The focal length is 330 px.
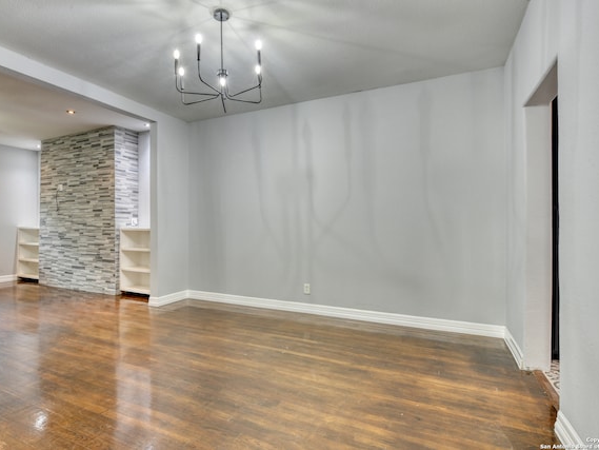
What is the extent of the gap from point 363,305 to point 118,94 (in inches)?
154

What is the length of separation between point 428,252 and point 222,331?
2401 mm

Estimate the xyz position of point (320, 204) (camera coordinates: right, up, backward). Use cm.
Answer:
(26, 25, -413)

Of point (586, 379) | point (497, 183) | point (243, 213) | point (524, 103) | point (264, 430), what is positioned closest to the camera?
point (586, 379)

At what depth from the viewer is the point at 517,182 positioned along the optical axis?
2800mm

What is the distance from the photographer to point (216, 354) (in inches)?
115

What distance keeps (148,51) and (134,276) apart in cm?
377

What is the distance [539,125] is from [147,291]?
5.20 m

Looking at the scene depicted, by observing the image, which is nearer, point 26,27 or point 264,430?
point 264,430

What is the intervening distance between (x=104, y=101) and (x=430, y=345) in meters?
4.43

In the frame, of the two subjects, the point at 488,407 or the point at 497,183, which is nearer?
the point at 488,407

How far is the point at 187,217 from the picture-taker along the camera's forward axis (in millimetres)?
5074

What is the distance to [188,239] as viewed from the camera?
5.08 metres

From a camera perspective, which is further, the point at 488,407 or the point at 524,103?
the point at 524,103

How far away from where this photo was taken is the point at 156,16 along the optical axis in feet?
8.12

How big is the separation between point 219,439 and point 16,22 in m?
3.36

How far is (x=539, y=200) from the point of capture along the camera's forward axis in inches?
98.7

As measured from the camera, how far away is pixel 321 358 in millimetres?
2821

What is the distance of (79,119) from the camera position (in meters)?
4.91

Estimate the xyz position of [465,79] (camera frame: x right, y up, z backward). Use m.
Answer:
(1.73, 1.51, -3.43)

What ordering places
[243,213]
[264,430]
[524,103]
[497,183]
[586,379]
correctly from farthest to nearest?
[243,213] > [497,183] > [524,103] > [264,430] > [586,379]

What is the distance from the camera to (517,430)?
1840mm

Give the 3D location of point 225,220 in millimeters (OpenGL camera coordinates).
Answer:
(-1086, 63, -4774)
